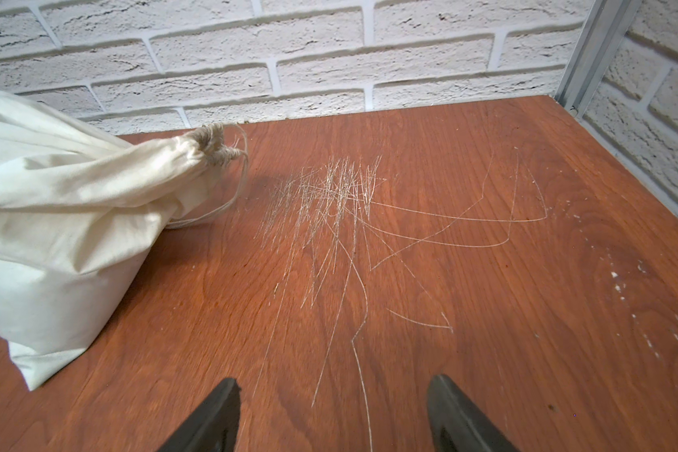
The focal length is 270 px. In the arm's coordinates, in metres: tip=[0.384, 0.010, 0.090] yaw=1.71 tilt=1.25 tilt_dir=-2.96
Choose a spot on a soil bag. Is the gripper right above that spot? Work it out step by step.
Soil bag: pixel (58, 218)
Where the gripper would land: (356, 443)
Gap right in the image ~ -0.151 m
Gap up in the image ~ 0.080 m
Image right, in the arm's axes = (cos(yaw), sin(yaw)) = (cos(1.71), sin(1.71)) = (-0.139, 0.990)
Image up, in the arm's axes = (-sin(yaw), cos(yaw)) = (-0.990, -0.139)
Move = gap right * image right + gap up * image up = -0.151 * (-0.139, 0.990) + 0.080 * (-0.990, -0.139) = (-0.058, -0.161) m
Target = tip + move = (0.384, 0.010) + (-0.058, -0.161) = (0.326, -0.151) m
Distance to move = sqrt((-0.058)**2 + (-0.161)**2) = 0.171 m
Lined up (within 0.02 m)? 0.171 >= 0.02, so no
